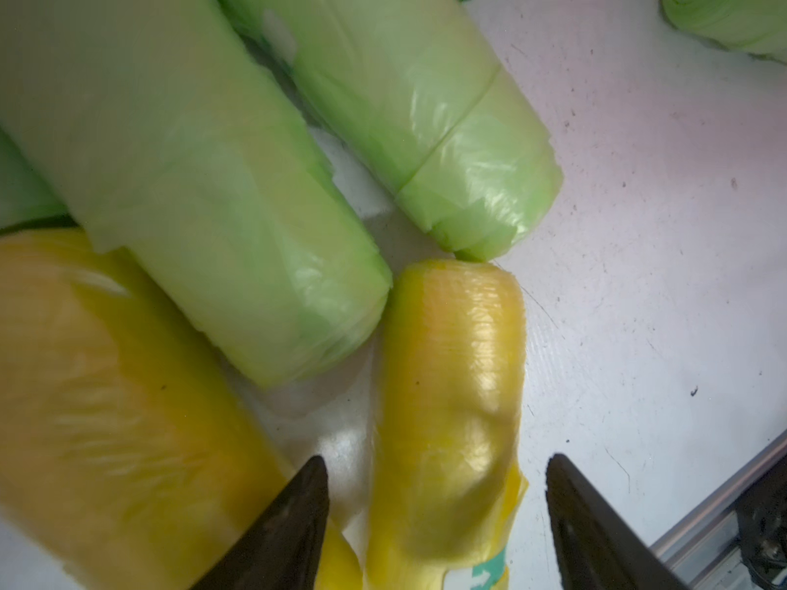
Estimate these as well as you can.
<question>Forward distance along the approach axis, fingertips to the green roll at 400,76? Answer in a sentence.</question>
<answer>Along the tool axis, the green roll at 400,76 sits beyond the tool tip by 3.3 cm.</answer>
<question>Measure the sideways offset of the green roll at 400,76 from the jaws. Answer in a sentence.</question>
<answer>The side-to-side move that centers the gripper on the green roll at 400,76 is 0.8 cm left.</answer>
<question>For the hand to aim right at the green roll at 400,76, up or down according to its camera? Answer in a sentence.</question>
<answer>The gripper, to aim squarely at the green roll at 400,76, must move in the image up.</answer>
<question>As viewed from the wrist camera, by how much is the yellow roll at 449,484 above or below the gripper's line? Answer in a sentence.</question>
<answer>For the arm to point straight at the yellow roll at 449,484, its up/down shift in the gripper's own frame is 0.3 cm down.</answer>
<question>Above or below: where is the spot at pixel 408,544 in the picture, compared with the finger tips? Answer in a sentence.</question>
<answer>The spot at pixel 408,544 appears below the finger tips in the picture.</answer>
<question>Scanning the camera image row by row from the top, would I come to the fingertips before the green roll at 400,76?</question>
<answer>No.</answer>
